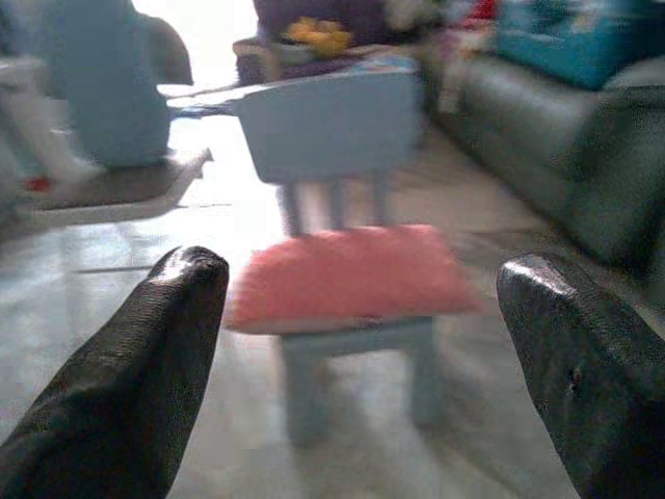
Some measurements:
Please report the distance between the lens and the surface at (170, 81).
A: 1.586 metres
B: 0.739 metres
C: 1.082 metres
C

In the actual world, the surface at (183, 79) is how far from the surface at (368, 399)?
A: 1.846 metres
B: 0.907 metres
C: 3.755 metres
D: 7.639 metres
B

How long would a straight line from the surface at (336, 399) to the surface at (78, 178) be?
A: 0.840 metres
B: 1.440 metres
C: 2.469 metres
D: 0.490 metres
A

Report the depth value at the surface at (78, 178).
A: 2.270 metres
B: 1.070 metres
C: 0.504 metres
B

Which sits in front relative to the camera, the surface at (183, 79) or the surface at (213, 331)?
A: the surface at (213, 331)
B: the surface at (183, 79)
A

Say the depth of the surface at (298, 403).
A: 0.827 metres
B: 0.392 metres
A

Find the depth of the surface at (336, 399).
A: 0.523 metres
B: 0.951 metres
B

